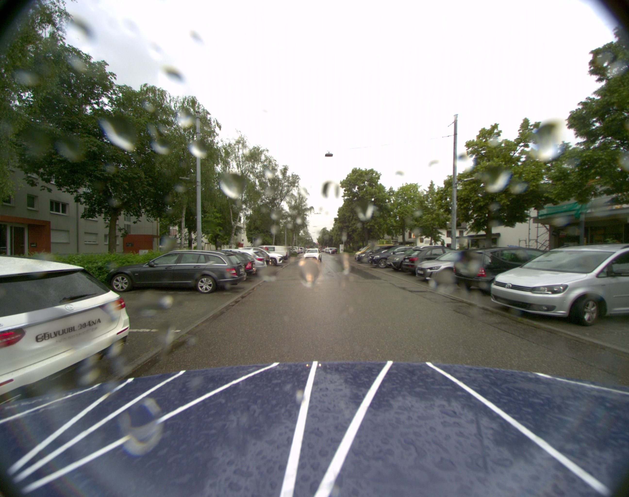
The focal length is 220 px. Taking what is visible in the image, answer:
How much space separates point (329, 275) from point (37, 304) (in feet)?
38.6

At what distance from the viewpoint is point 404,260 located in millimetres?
13193

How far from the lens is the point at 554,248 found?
18862mm

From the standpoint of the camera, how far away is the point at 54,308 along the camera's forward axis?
91.9 inches

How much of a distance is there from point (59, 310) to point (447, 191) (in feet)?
77.7

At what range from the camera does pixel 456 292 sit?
843 cm

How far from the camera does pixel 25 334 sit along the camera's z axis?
6.50 feet

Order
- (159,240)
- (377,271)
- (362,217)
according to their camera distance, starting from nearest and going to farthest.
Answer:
(377,271), (362,217), (159,240)

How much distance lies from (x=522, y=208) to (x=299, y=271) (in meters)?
17.6

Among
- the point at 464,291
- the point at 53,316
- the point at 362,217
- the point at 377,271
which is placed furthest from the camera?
the point at 362,217

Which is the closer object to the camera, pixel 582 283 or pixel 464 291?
pixel 582 283

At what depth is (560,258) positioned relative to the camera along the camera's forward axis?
18.7 feet

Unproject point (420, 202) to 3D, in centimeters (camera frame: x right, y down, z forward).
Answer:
(1302, -598, 2748)

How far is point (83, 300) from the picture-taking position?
8.53ft

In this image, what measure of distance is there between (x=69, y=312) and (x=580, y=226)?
27454 mm

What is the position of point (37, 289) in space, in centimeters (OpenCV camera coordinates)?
(-281, 39, 222)

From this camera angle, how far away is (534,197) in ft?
51.4

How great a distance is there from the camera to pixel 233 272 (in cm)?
766

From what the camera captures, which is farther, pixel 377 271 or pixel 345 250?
pixel 345 250

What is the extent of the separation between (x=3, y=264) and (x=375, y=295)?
10.6m

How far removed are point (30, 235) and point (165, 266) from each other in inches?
653

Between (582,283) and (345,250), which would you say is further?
(345,250)

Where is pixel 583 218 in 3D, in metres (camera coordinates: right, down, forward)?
(17.28, -2.08, 14.28)
